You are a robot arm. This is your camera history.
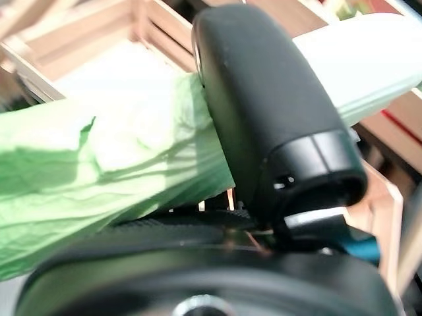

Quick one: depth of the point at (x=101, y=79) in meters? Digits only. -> 0.535
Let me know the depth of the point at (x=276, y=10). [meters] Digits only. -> 0.423
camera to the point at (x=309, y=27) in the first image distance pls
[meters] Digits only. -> 0.410
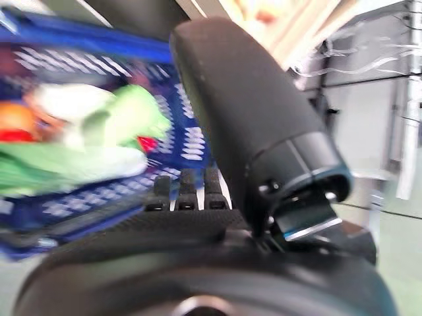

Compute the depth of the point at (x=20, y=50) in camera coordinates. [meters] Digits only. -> 0.273
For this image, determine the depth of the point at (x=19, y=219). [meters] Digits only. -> 0.274
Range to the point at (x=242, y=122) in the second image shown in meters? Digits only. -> 0.056
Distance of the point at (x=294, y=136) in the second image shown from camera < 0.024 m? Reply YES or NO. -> NO
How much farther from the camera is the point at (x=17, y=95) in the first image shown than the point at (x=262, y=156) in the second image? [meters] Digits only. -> 0.447
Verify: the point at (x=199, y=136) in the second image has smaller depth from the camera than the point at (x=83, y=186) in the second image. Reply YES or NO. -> NO
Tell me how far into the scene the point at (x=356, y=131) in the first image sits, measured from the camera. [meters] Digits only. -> 0.496
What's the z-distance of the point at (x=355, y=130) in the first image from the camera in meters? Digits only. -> 0.497
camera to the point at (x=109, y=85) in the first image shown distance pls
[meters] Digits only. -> 0.536
